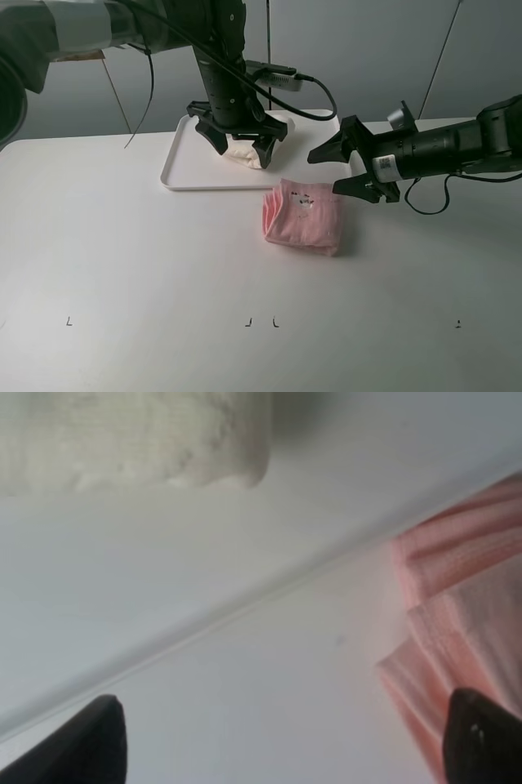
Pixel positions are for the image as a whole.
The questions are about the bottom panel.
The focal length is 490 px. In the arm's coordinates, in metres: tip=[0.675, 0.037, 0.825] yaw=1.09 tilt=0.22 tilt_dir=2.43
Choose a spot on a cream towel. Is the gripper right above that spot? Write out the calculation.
Cream towel: at (130, 440)
Where the gripper would land: (261, 620)
Offset right in the picture ≈ -0.034 m
Offset up in the picture ≈ 0.066 m
Picture right, in the arm's axes = (cos(yaw), sin(yaw)) = (cos(1.09), sin(1.09)) = (0.462, 0.887)
Picture up, in the arm's axes = (-sin(yaw), cos(yaw)) = (-0.887, 0.462)
Move = offset right · picture right + offset up · picture up = -0.034 · (0.462, 0.887) + 0.066 · (-0.887, 0.462) = (-0.074, 0.000) m
Goal = tip + move = (0.675, 0.037) + (-0.074, 0.000) = (0.601, 0.037) m
Length of the move = √((-0.074)² + 0.000²) = 0.074 m
Lined up (within 0.02 m)? 0.074 ≥ 0.02, so no
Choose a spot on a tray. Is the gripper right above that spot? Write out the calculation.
Tray: at (163, 581)
Where the gripper would land: (261, 620)
Offset right in the picture ≈ -0.041 m
Offset up in the picture ≈ 0.019 m
Picture right, in the arm's axes = (cos(yaw), sin(yaw)) = (cos(1.09), sin(1.09)) = (0.462, 0.887)
Picture up, in the arm's axes = (-sin(yaw), cos(yaw)) = (-0.887, 0.462)
Move = offset right · picture right + offset up · picture up = -0.041 · (0.462, 0.887) + 0.019 · (-0.887, 0.462) = (-0.036, -0.028) m
Goal = tip + move = (0.675, 0.037) + (-0.036, -0.028) = (0.639, 0.009) m
Length of the move = √((-0.036)² + (-0.028)²) = 0.046 m
Lined up (within 0.02 m)? 0.046 ≥ 0.02, so no
